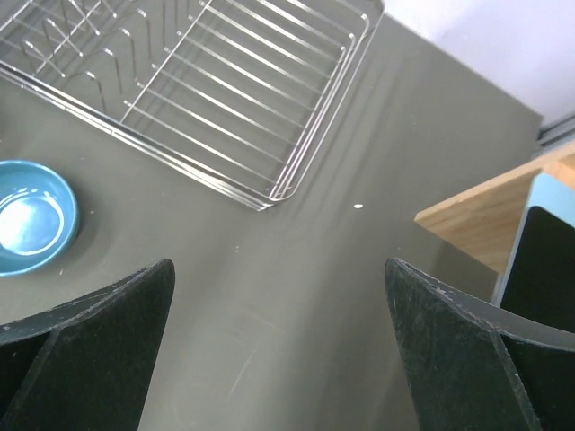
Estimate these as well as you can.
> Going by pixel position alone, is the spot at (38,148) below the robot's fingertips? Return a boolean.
False
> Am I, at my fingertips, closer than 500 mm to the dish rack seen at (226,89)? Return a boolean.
True
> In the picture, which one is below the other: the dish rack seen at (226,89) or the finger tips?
The finger tips
